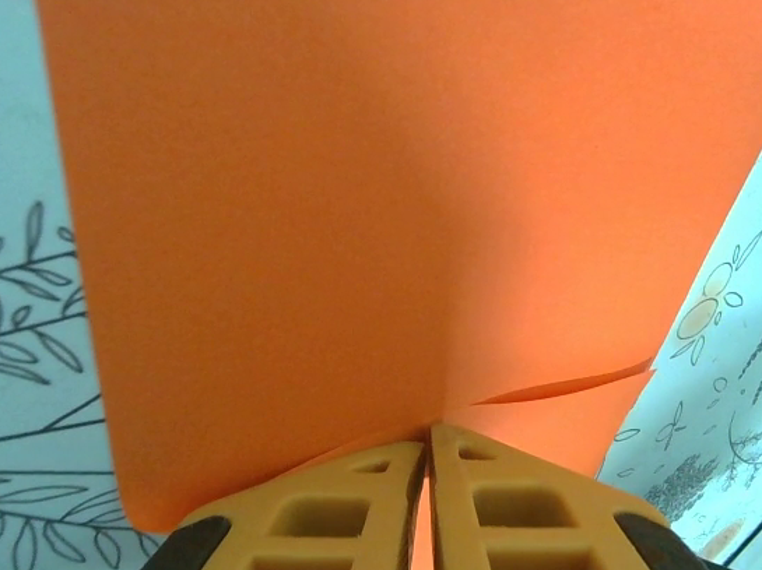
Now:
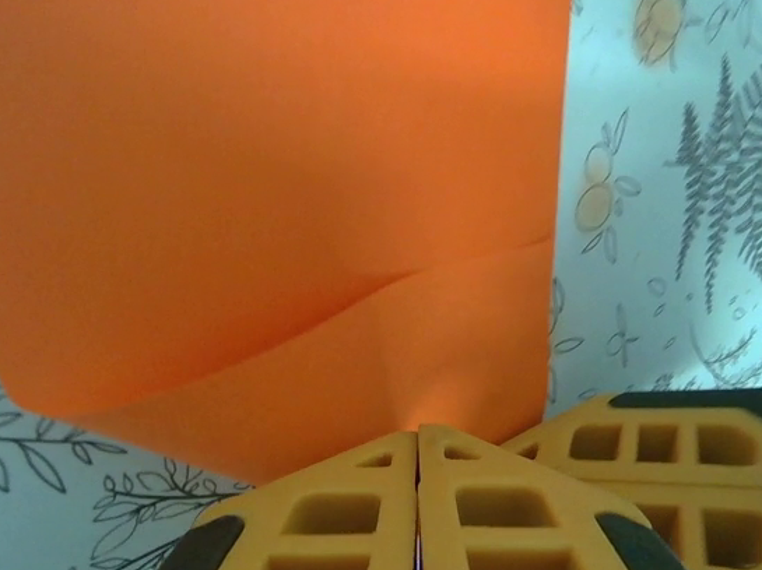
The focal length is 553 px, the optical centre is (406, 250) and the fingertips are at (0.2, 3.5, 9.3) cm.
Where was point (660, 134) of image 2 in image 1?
out of view
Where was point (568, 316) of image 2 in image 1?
[637, 411]
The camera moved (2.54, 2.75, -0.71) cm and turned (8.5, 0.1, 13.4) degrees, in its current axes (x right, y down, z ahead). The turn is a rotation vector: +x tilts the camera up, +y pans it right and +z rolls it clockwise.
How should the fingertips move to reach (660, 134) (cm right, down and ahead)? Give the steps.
Same point in image 1: out of view, so can't triangulate
Depth by eye ≈ 13.6 cm
Right of the camera = (x − centre x) × depth ÷ focal length = (660 − 406) × 13.6 ÷ 553 = 6.2 cm
Down from the camera = (y − centre y) × depth ÷ focal length = (134 − 250) × 13.6 ÷ 553 = -2.9 cm
From the fingertips = (right, down, depth) − fingertips = (6.2, -2.9, 13.6) − (0.2, 3.5, 9.3) = (6.0, -6.4, 4.3) cm
Between the fingers? no
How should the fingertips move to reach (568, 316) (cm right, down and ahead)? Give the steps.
Same point in image 1: (637, 411)
Lens distortion: small
Without the rotation = (637, 411) rotated by (-8.5, -0.1, -13.4) degrees = (689, 441)
Shift in y = 441 − 316 = 125 px
Pixels from centre = 441 − 250 = 191 px
Depth = (focal length × move down − pixels from centre × move ahead) ÷ shift = (553 × 2.75 − 191 × (-0.71)) ÷ 125 = (1520.75 − (-135.61)) ÷ 125 = 1656.36 ÷ 125 = 13.3 cm
Right of the camera = (x − centre x) × depth ÷ focal length = (568 − 406) × 13.3 ÷ 553 = 3.9 cm
Down from the camera = (y − centre y) × depth ÷ focal length = (316 − 250) × 13.3 ÷ 553 = 1.6 cm
From the fingertips = (right, down, depth) − fingertips = (3.9, 1.6, 13.3) − (0.2, 3.5, 9.3) = (3.7, -1.9, 4.0) cm
Between the fingers? no
